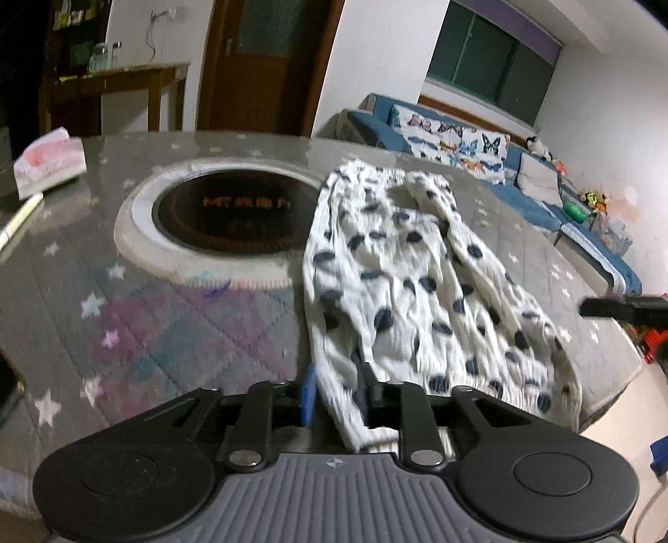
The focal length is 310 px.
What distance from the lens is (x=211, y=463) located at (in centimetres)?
5.7

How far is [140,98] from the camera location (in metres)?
1.540

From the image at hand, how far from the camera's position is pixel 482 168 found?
214.9 cm

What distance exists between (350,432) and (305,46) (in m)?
2.533

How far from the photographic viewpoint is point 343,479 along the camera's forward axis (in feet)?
0.179

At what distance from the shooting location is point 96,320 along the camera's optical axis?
184mm

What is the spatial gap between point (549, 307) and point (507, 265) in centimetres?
8.9

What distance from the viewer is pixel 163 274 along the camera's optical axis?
0.775 ft

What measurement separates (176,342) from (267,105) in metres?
2.417

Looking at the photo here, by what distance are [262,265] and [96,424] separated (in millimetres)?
195

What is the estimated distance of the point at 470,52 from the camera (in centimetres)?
223.5

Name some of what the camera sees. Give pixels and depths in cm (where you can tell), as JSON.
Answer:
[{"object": "pink tissue pack", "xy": [50, 167]}, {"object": "blue sofa", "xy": [537, 208], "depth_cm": 209.4}, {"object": "grey quilted star-print table cover", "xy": [175, 347], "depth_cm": 19.1}]

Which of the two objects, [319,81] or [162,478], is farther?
[319,81]

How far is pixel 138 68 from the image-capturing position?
37.66 inches

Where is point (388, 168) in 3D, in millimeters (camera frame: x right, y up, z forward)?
(105, 255, 588)

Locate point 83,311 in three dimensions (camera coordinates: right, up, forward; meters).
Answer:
(-0.199, -0.014, 0.184)

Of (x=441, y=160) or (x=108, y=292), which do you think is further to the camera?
(x=441, y=160)
